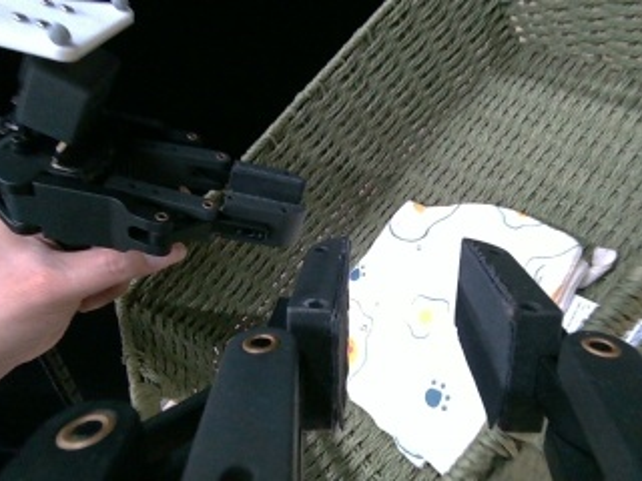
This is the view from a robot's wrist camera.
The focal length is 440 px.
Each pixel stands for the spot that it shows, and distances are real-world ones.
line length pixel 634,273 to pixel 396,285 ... 7.2 inches
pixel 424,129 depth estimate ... 14.9 inches
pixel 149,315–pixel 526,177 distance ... 11.7 inches
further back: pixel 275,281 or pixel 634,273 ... pixel 275,281
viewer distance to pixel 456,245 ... 10.7 inches
